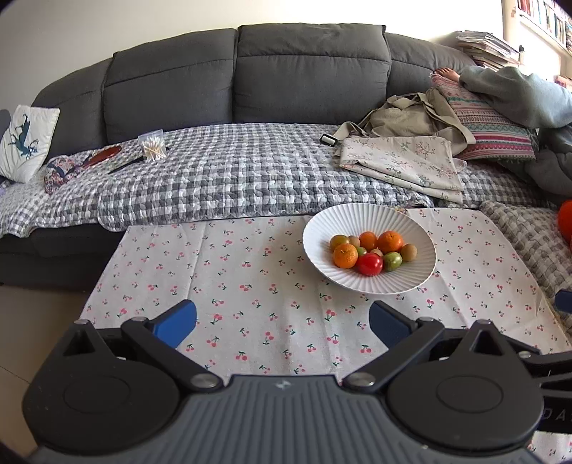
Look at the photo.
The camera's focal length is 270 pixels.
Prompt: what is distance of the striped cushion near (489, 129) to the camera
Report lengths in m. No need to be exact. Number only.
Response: 0.54

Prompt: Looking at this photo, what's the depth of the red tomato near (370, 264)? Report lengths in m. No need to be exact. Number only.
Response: 0.36

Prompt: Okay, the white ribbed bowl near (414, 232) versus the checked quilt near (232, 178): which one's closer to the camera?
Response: white ribbed bowl

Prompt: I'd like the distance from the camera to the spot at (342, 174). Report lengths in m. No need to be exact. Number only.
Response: 0.55

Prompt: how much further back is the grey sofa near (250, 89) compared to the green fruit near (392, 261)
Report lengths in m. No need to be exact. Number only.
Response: 0.49

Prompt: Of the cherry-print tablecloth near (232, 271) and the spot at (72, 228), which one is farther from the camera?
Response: spot at (72, 228)

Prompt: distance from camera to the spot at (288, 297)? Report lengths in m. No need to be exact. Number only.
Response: 0.37

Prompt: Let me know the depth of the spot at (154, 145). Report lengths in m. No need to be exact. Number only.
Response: 0.62

